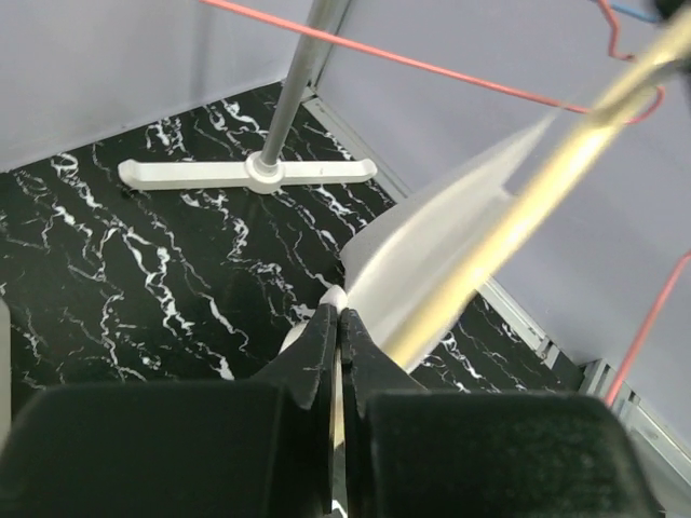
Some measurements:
pixel <256, 94> to pixel <152, 23> dist (centimetres):
23
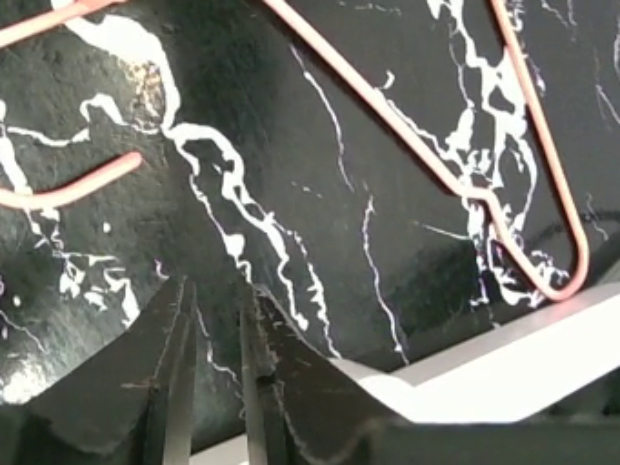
pixel <146, 315> to pixel <160, 126> dist (centimetres):
10
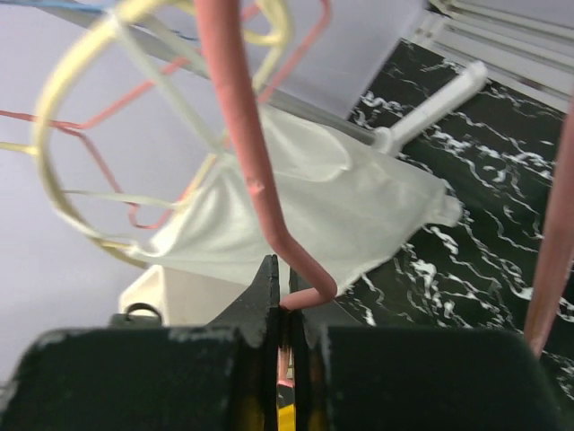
pixel <241, 235> to pixel <391, 292> dist (centimetres):
29
